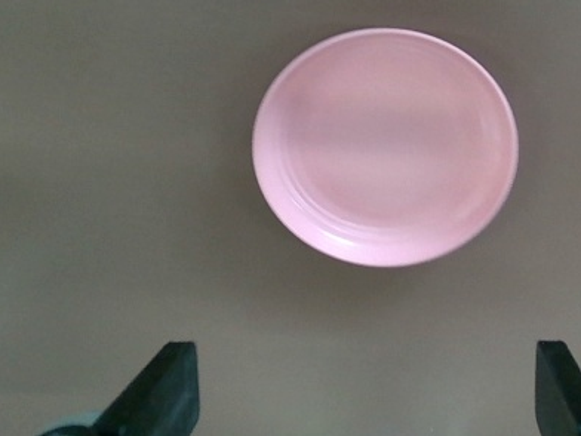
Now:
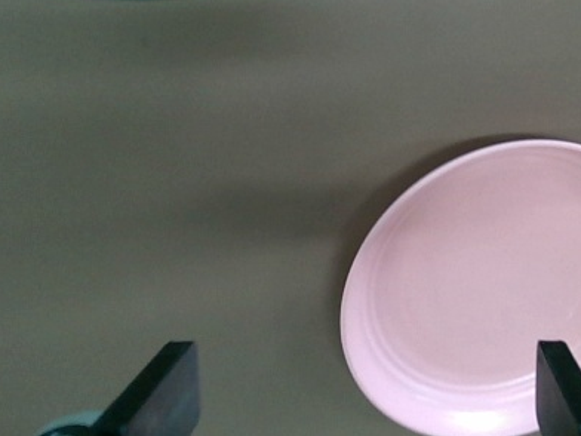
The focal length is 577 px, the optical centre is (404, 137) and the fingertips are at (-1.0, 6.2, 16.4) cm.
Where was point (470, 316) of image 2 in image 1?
[360, 168]
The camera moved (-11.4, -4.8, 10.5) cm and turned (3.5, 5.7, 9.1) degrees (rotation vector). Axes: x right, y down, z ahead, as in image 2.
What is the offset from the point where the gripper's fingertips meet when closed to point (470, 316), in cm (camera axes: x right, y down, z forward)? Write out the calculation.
Same point in image 1: (360, 168)
Lens distortion: small
Without the rotation = (360, 168) rotated by (-3.5, -5.7, -9.1) degrees = (310, 215)
Disparity in x = 310 - 470 = -160 px
Pixels from centre = 310 - 404 = -94 px
Depth = (focal length * move right - pixels from centre * move ahead) / disparity = (577 * (-11.4) - (-94) * 10.5) / (-160) = (-6577.8 - (-987)) / (-160) = -5590.8 / (-160) = 34.9 cm
Right of the camera = (x - centre x) * depth / focal length = (470 - 404) * 34.9 / 577 = 4.0 cm
Down from the camera = (y - centre y) * depth / focal length = (316 - 137) * 34.9 / 577 = 10.8 cm
From the fingertips = (right, down, depth) - fingertips = (4.0, 10.8, 34.9) - (-1.0, 6.2, 16.4) = (5.0, 4.6, 18.5) cm
Between the fingers? no
